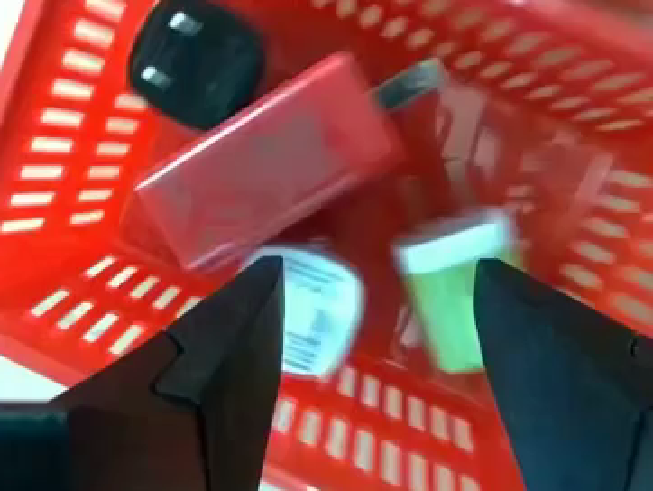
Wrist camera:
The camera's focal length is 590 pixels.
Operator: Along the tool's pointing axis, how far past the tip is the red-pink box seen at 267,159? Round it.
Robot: 2 centimeters.
